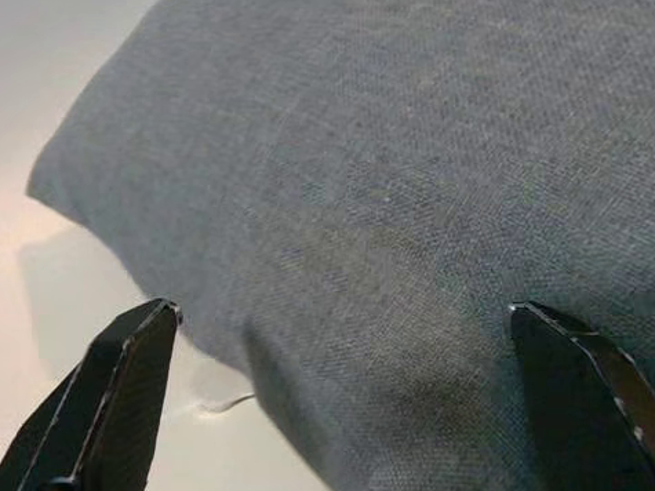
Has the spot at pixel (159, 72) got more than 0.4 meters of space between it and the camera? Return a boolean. False
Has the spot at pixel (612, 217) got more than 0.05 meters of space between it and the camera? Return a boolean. True
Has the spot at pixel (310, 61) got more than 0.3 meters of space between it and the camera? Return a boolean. False
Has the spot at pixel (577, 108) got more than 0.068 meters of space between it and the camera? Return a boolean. True
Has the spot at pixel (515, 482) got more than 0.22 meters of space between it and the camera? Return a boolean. False
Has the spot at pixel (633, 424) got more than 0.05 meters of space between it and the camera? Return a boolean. True
